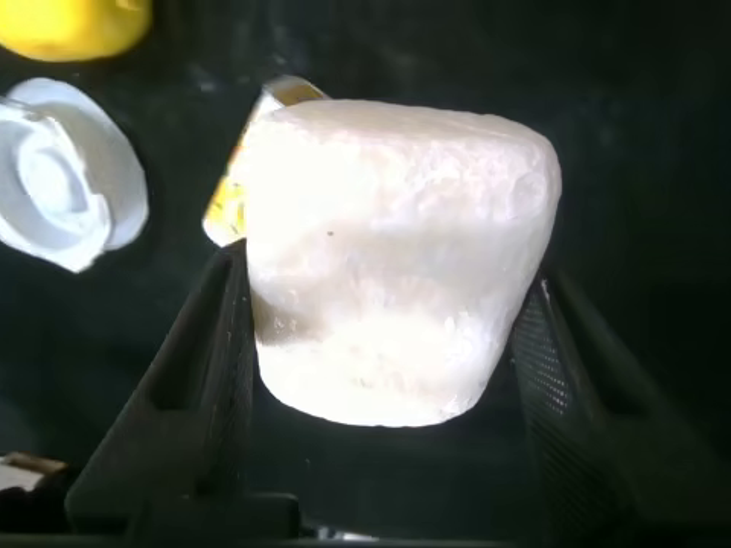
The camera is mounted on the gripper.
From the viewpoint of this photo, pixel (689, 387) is 0.247 m away.
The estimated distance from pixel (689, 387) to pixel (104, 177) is 0.315 m.
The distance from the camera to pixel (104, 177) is 0.255 m.
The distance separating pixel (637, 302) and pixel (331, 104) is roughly 0.193 m.
